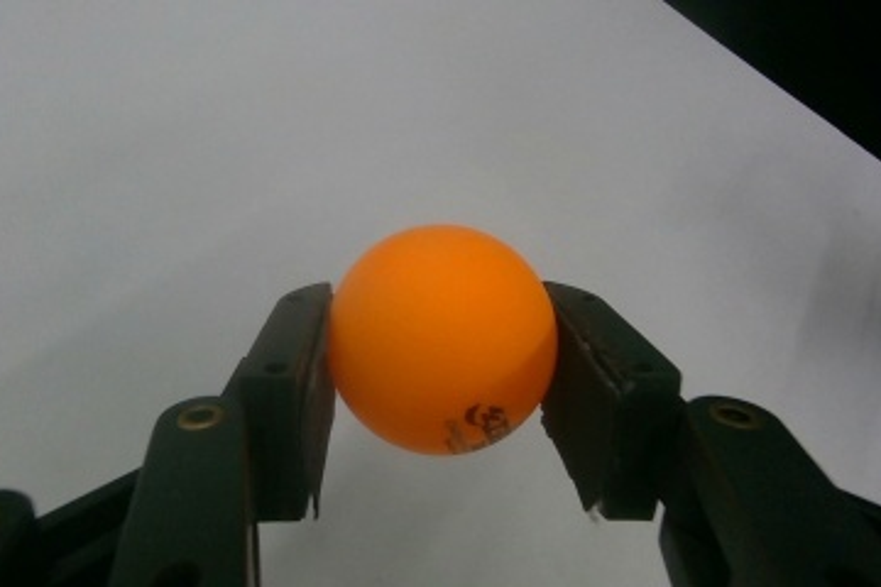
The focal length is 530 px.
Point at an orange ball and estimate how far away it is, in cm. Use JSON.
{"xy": [444, 324], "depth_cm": 6.8}
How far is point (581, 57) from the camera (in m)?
0.32
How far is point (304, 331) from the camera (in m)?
0.08
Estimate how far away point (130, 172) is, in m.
0.19
